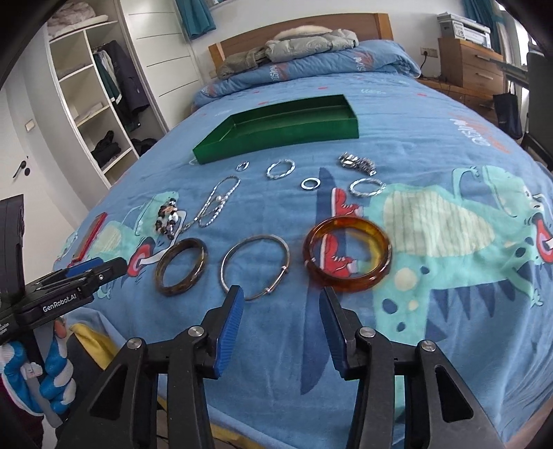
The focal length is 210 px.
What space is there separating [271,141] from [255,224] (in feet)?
0.572

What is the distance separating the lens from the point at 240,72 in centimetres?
111.6

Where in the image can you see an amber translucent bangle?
[347, 256]

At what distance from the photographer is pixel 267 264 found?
0.623ft

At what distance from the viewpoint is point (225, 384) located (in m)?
0.133

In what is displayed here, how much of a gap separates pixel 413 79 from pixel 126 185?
1.480 m

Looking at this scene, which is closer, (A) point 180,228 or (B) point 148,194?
(A) point 180,228

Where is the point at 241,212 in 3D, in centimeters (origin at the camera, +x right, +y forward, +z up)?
(-4.8, 24.7, 2.7)

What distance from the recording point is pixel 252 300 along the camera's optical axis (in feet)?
0.560

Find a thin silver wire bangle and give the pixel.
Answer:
(256,266)

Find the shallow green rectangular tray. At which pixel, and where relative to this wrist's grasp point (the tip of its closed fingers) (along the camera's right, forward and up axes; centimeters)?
(277,135), offset (-0.9, 18.7, 19.8)

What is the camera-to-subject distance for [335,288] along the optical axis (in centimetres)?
15.8

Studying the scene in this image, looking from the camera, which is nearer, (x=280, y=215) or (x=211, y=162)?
(x=280, y=215)

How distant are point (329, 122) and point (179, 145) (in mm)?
492

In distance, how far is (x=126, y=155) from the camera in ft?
3.758

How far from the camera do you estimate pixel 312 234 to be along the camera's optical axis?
0.622 feet

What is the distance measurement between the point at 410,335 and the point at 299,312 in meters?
0.086

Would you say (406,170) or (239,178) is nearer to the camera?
(406,170)

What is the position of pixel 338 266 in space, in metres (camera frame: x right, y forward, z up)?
(0.047, 0.171, -0.026)

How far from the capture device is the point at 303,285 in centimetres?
16.8
